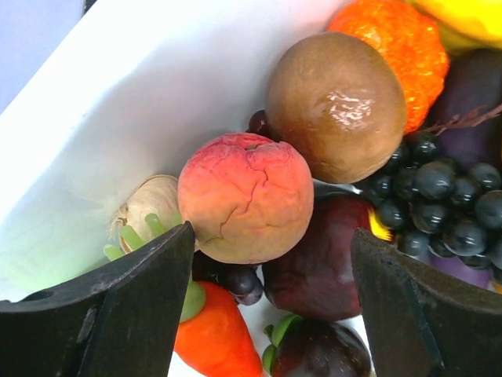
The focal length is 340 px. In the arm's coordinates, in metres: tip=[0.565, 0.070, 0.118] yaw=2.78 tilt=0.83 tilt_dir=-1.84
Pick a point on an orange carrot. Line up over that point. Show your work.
Orange carrot: at (216, 349)
Where the gripper would land: (271, 234)
Offset right in the image: about -0.032 m
Offset up in the image: about -0.066 m
Image right, in the arm's axes = (cos(yaw), sin(yaw)) = (cos(2.78), sin(2.78)) = (-0.935, 0.354)
Image up, in the arm's axes = (-sin(yaw), cos(yaw)) = (-0.354, -0.935)
Move = offset right * image right + offset up * image up = -0.032 * (-0.935, 0.354) + (-0.066) * (-0.354, -0.935) = (0.053, 0.050) m
Target = tip + move = (0.565, 0.070) + (0.053, 0.050) = (0.618, 0.120) m
Length of the move = sqrt(0.053^2 + 0.050^2) = 0.073 m
Already lined up (within 0.02 m)? 0.073 >= 0.02, so no
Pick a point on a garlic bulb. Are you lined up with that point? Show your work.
Garlic bulb: at (153, 199)
Where the gripper would land: (271, 234)
Offset right in the image: about -0.064 m
Offset up in the image: about 0.013 m
Image right, in the arm's axes = (cos(yaw), sin(yaw)) = (cos(2.78), sin(2.78)) = (-0.935, 0.354)
Image up, in the arm's axes = (-sin(yaw), cos(yaw)) = (-0.354, -0.935)
Move = offset right * image right + offset up * image up = -0.064 * (-0.935, 0.354) + 0.013 * (-0.354, -0.935) = (0.055, -0.035) m
Target = tip + move = (0.565, 0.070) + (0.055, -0.035) = (0.620, 0.035) m
Length of the move = sqrt(0.055^2 + (-0.035)^2) = 0.065 m
Lined up (within 0.02 m)? 0.065 >= 0.02, so no
